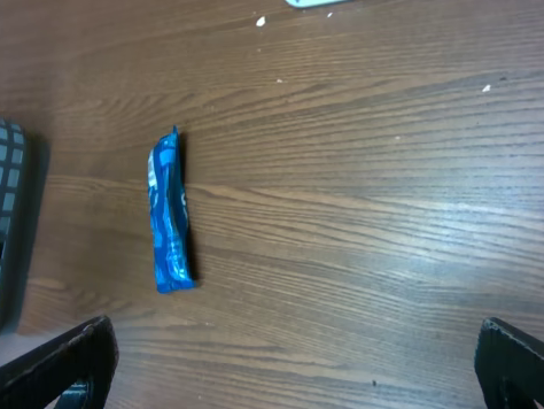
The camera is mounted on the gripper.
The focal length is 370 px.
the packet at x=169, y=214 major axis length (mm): 185
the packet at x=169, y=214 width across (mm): 43
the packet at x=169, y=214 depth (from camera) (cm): 43.3
